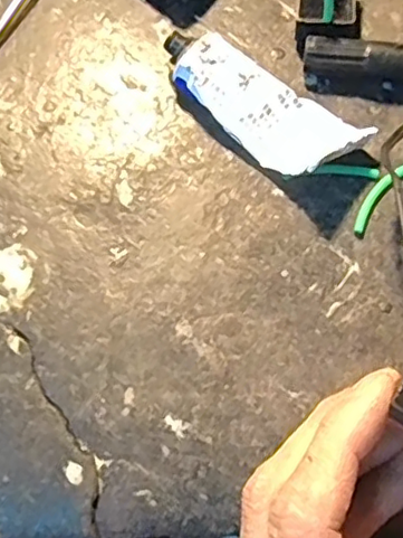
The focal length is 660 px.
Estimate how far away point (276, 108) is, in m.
0.266
